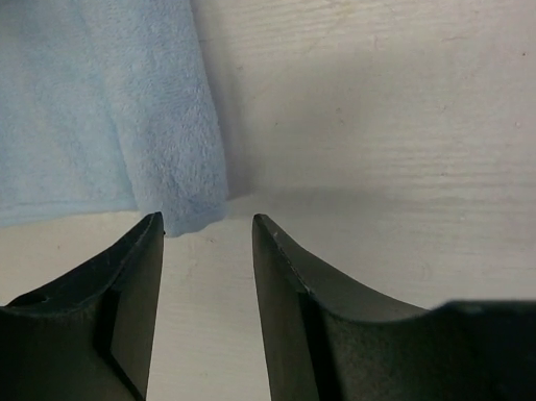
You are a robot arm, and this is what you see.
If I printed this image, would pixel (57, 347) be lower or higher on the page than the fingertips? lower
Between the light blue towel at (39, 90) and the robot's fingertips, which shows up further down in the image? the robot's fingertips
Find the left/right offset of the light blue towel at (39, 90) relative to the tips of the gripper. left: 8.0 centimetres
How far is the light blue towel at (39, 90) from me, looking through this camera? 19.2 centimetres
